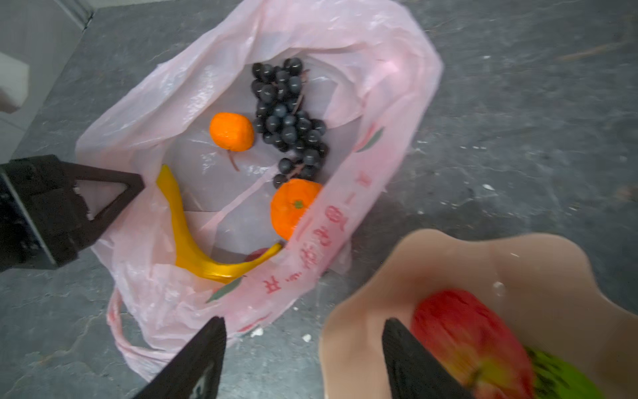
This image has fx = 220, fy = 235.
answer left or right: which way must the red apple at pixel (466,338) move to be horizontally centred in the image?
left
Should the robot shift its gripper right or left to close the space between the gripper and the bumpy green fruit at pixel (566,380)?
right
